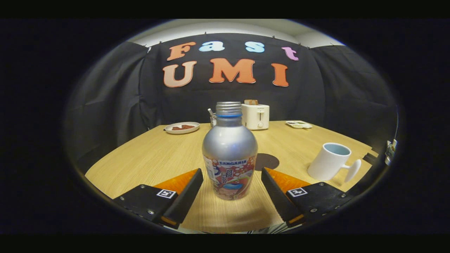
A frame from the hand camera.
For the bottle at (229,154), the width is 6.3 cm.
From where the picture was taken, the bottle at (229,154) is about 11.3 cm away.
